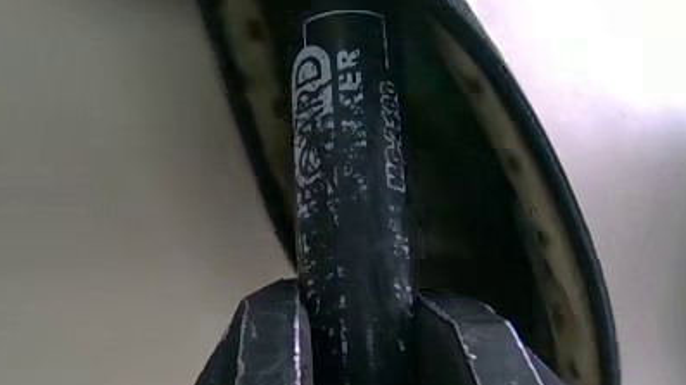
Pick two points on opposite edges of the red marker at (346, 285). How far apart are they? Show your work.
Real span ≈ 1.5 cm
Edge pixels: (301, 288), (411, 281)
Apparent span = sqrt((411 - 301)^2 + (288 - 281)^2) = 110 px
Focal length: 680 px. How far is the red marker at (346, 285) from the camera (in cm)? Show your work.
Distance = focal length * real span / apparent span = 680 * 1.5 / 110 = 9.3 cm
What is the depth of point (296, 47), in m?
0.11
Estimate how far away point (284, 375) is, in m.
0.07
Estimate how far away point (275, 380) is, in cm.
6.9
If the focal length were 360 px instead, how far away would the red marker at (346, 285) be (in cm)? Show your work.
Distance = focal length * real span / apparent span = 360 * 1.5 / 110 = 4.9 cm
